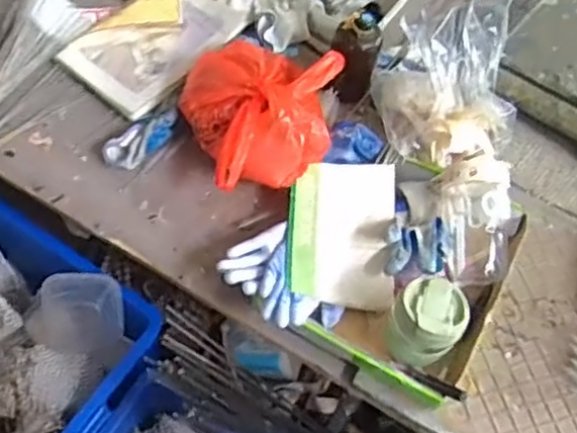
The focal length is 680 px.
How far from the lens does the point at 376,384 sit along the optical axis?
816 millimetres

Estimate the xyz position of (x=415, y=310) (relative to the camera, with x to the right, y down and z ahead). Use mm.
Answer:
(137, 101, 734)

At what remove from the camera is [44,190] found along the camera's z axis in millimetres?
913

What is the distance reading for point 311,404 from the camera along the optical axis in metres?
1.102

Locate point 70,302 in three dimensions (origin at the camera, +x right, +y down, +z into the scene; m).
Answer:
(-0.319, 0.126, 0.982)

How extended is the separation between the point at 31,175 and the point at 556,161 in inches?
29.69

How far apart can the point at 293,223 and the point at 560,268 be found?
1.216 feet

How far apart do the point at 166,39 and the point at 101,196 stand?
0.267 m

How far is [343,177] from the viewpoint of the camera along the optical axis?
35.74 inches

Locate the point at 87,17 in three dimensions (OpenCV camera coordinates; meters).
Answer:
(-0.311, -0.307, 1.038)

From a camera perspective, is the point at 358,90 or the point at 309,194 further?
the point at 358,90

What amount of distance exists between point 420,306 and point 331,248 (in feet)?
0.532

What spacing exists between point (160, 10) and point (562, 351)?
2.457 ft

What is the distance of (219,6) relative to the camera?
1055 mm

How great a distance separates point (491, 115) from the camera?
0.893 m

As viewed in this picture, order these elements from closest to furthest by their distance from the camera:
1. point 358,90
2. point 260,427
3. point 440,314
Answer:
1. point 440,314
2. point 260,427
3. point 358,90

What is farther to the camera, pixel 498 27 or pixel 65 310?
pixel 65 310

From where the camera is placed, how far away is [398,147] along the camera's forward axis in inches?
36.99

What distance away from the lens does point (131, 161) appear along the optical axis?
926 millimetres

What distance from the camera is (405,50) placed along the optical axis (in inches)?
42.33

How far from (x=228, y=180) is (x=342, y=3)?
0.411 meters

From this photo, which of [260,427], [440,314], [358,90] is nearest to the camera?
[440,314]
